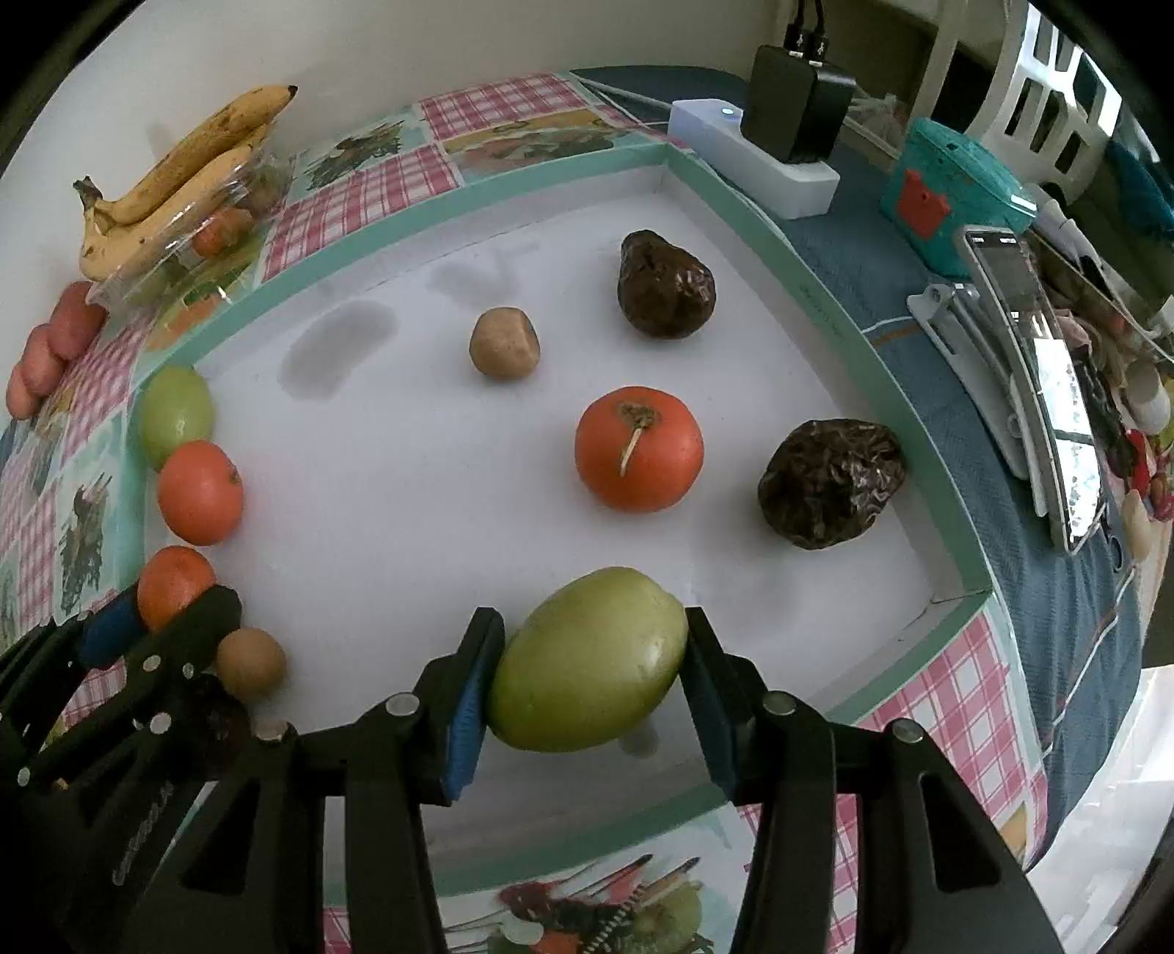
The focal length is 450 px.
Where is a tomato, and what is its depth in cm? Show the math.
Pixel: (639, 448)
Edges: (574, 450), (704, 450)
Span in the image = 704 − 574 = 130 px
Actual span ≈ 3.5 cm
Depth = focal length × actual span / span in the image = 450 × 3.5 / 130 = 12.1 cm
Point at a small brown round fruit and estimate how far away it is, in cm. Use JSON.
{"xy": [505, 343], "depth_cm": 13.6}
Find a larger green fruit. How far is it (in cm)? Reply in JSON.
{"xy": [588, 657], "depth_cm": 8.6}
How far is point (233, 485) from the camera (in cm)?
12.8
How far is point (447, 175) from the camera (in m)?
0.198
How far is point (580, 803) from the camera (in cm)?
11.2
